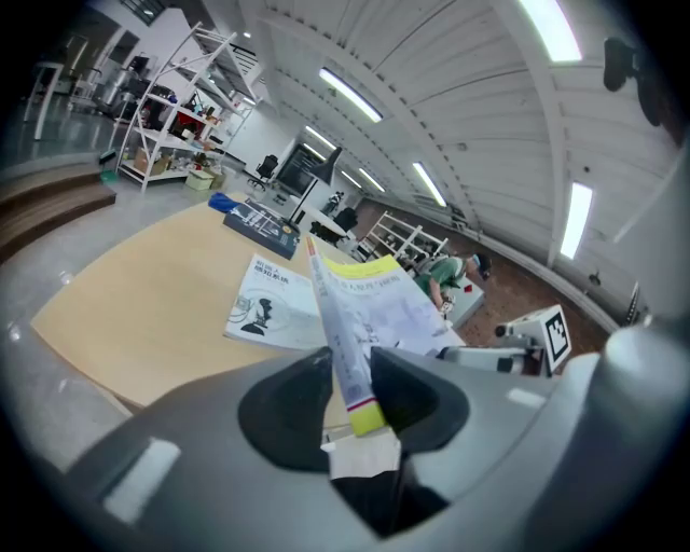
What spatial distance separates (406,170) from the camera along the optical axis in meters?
3.765

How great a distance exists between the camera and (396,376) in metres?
0.071

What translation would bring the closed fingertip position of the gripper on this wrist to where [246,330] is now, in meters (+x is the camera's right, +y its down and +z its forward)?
(-0.167, 0.045, 0.114)

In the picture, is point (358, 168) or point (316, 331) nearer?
point (316, 331)

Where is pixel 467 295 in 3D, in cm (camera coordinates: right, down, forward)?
(215.9, 48.9, 250.4)

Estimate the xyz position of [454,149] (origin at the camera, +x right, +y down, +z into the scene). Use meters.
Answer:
(1.682, -1.875, 1.919)

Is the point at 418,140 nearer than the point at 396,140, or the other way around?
the point at 418,140

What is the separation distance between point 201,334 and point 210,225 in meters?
0.340

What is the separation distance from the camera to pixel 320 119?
12.222 feet

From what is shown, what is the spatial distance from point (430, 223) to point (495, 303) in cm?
296.3

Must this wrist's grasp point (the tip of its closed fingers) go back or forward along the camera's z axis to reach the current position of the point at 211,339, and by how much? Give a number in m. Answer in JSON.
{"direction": "forward", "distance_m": 0.068}

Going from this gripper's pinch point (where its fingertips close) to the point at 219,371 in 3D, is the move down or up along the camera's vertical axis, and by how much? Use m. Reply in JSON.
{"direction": "down", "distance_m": 0.077}

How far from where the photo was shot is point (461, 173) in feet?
7.492

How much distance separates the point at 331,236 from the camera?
3.175 meters

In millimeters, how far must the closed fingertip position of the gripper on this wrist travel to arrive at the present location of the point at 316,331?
235

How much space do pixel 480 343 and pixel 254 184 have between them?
7.500 metres

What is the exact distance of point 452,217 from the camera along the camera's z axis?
3.558 metres

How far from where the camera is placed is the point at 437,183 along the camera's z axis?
3205 mm

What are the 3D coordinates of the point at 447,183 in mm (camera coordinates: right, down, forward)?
(1918, -1618, 2588)

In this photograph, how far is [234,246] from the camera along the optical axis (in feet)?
1.251

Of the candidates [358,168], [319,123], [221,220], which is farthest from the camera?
[358,168]

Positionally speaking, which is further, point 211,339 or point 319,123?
point 319,123

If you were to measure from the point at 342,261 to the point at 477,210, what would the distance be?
144.46 inches

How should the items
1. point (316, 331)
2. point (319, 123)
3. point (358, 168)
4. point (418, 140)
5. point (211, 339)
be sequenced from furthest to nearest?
1. point (358, 168)
2. point (319, 123)
3. point (418, 140)
4. point (316, 331)
5. point (211, 339)

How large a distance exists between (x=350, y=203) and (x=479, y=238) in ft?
15.034

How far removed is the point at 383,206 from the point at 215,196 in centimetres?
612.5

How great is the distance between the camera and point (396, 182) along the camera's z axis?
16.035 ft
